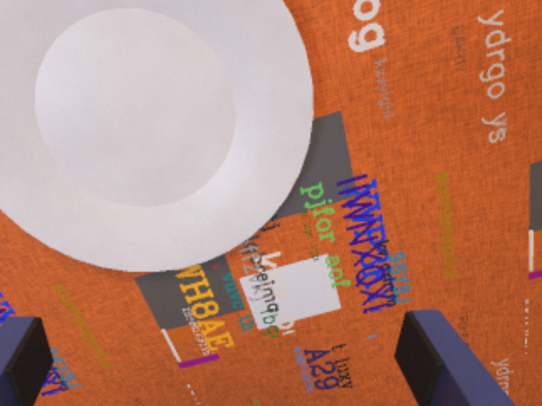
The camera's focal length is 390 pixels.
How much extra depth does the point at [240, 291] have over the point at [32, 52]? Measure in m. 0.12 meters
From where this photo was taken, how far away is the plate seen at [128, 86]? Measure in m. 0.27 meters
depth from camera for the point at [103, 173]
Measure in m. 0.29 meters
